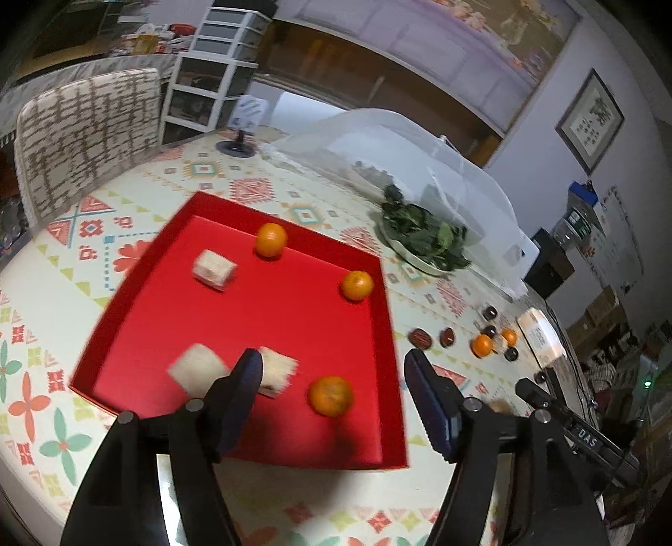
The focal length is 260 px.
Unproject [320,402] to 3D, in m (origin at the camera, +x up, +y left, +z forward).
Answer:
(-0.086, 0.010, 0.174)

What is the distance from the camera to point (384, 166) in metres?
0.544

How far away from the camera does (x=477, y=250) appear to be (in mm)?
536

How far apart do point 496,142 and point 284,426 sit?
5.661 ft

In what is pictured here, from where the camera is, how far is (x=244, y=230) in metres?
0.281

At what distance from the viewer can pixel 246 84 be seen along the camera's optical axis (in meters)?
1.091

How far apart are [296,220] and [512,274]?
536mm

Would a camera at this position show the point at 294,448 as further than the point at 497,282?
No

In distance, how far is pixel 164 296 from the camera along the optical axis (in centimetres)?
18.7

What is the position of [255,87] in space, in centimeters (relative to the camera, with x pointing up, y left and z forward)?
(117.5, 47.0, 115.9)

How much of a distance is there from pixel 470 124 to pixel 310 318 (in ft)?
5.399

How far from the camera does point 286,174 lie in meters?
0.446

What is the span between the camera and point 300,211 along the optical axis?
1.234 ft

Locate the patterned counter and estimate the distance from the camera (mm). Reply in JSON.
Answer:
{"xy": [139, 177], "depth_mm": 265}

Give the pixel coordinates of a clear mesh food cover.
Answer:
[399, 147]

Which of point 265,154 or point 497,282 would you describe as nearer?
point 265,154

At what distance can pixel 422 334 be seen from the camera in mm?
288

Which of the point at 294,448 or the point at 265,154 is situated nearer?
the point at 294,448

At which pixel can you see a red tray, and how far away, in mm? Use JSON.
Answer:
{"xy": [125, 311], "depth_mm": 154}

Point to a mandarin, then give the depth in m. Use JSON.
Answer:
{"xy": [331, 396], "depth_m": 0.174}

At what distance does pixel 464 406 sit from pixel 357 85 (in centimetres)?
166.5
